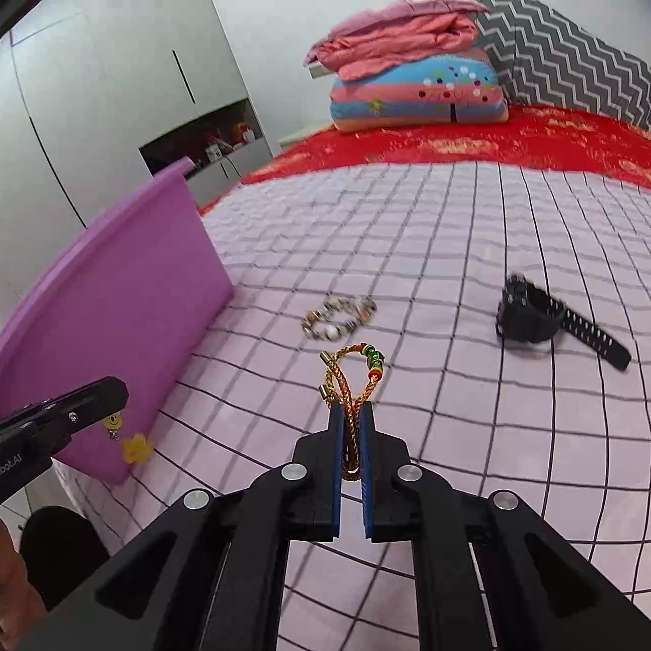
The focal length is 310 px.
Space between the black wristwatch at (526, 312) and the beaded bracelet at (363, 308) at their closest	4.8 inches
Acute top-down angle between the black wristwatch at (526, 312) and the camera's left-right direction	24°
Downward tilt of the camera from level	42°
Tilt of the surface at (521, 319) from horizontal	75°
